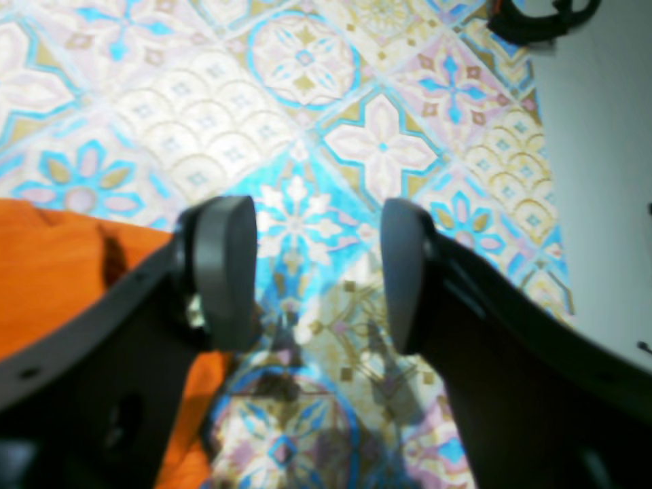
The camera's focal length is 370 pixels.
Operator: What distance separates the tile-patterned cloth at pixel (299, 61) from the camera? (Unit: cm) Roughly is fine.
Robot: 28 centimetres.
Operator: In this picture, how far from the camera is the spot at (430, 92)? (Unit: cm) Roughly is fine.
Robot: 31 centimetres.
Operator: What's the depth to the spot at (617, 148)? (Unit: cm) Roughly is fine.
Robot: 35 centimetres.
Operator: What's the distance between the spot at (549, 175) and the tile-patterned cloth at pixel (299, 61)? (Unit: cm) Roughly is fine.
Robot: 22 centimetres.
Operator: Check which of the spot at (129, 456) and the spot at (549, 175) is farther from the camera.
Robot: The spot at (549, 175).
Operator: Please compare the spot at (189, 260) and the spot at (201, 73) and say which is nearer to the camera.
Robot: The spot at (189, 260).
Operator: Estimate depth: the spot at (513, 307). (Unit: cm) Roughly is fine.
Robot: 7 centimetres.
